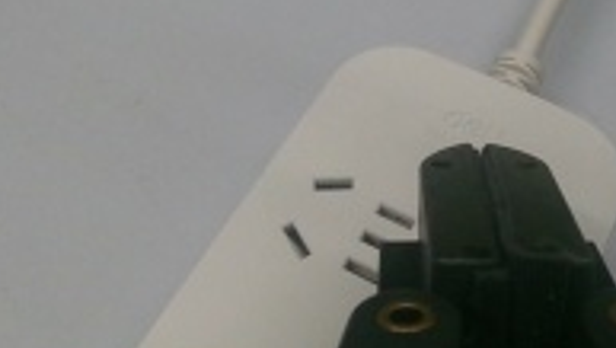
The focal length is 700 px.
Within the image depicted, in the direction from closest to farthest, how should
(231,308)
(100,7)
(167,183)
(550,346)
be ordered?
(550,346) → (231,308) → (167,183) → (100,7)

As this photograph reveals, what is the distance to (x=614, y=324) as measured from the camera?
66 millimetres

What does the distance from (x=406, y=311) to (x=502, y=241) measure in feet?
0.048

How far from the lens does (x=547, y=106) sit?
146 mm

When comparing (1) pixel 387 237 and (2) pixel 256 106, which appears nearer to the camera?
(1) pixel 387 237

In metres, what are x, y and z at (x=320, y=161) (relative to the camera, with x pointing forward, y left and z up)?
(0.142, -0.003, 0.003)

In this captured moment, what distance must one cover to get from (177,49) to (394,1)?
6.3cm

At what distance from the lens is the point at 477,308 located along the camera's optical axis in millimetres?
75

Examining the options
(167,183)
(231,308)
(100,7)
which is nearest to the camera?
(231,308)

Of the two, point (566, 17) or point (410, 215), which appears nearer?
point (410, 215)

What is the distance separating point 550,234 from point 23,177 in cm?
14.4

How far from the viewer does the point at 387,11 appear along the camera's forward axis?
0.200m

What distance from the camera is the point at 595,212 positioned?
0.442ft

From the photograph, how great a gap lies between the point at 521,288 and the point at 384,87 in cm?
8.2

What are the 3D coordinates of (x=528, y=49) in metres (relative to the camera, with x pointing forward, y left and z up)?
(0.171, -0.056, 0.032)

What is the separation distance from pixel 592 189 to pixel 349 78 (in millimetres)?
57

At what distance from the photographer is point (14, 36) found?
206 millimetres

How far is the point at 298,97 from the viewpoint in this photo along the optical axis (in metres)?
0.189

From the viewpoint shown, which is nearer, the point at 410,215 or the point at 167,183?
the point at 410,215

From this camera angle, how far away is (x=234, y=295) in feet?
0.425

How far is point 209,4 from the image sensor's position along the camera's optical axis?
0.677 ft

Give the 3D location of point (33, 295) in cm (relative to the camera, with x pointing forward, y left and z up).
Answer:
(16.9, 6.2, -2.8)
